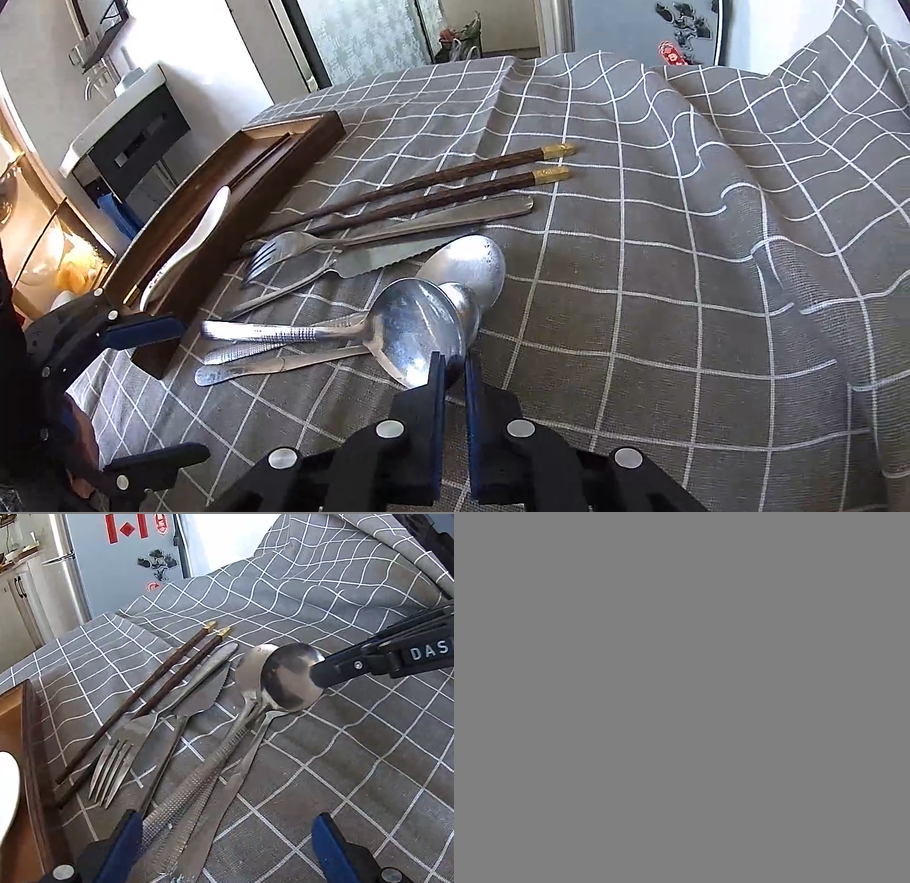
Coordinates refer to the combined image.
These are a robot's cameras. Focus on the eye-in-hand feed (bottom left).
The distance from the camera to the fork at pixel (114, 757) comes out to 0.17 meters.
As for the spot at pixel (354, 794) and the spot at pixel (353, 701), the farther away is the spot at pixel (353, 701).
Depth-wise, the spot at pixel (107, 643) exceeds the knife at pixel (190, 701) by 0.12 meters.
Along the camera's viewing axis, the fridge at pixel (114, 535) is 0.73 meters out.
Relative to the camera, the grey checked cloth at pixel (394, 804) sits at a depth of 0.13 meters.
